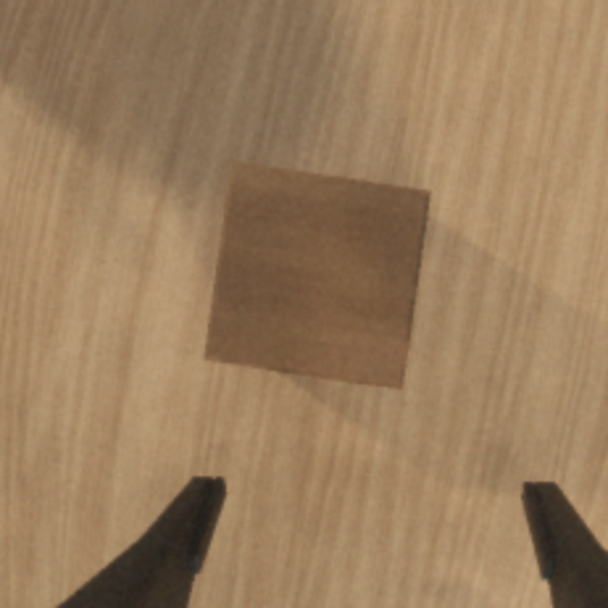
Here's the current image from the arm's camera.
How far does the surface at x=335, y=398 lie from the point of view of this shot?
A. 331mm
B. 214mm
B
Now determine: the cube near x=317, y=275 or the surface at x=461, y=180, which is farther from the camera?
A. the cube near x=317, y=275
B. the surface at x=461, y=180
B
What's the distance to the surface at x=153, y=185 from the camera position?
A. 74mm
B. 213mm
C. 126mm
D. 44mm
B
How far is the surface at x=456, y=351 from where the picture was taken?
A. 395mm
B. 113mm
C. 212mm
C
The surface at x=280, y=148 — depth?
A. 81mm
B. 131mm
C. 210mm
C
